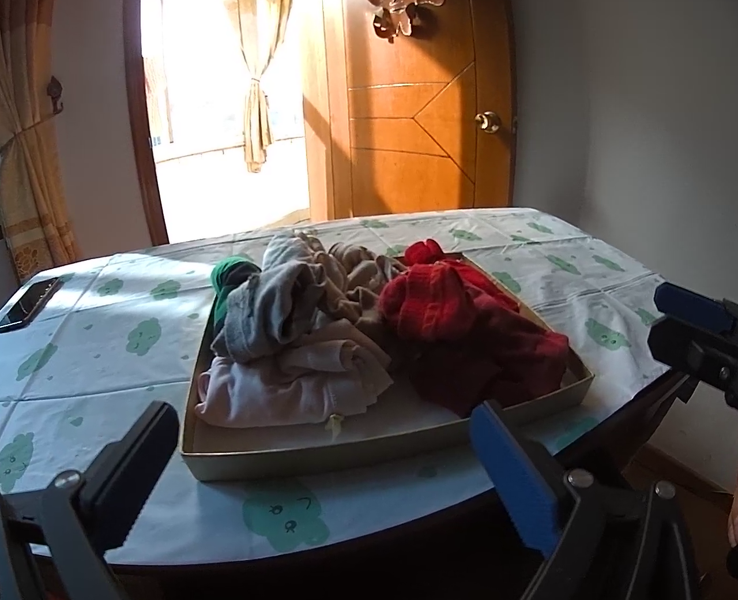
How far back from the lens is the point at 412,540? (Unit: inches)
7.0

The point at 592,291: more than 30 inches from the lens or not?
No.

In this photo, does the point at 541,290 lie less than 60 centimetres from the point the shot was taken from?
Yes.

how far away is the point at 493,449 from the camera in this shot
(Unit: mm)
94

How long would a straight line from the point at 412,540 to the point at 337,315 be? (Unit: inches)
6.4

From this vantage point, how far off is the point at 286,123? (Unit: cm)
279.8

